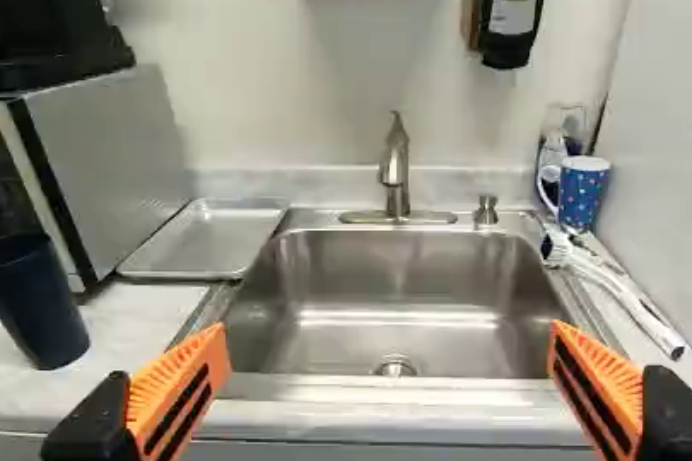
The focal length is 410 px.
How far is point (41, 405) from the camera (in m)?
0.481
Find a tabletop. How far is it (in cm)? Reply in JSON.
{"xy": [137, 325], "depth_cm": 59.9}
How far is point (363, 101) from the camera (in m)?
0.885
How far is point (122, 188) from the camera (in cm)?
69.4
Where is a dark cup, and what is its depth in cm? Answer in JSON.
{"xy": [28, 308], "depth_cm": 47.7}
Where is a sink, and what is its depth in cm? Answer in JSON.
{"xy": [395, 299], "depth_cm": 91.4}
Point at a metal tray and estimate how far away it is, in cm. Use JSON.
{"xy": [207, 241], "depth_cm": 81.6}
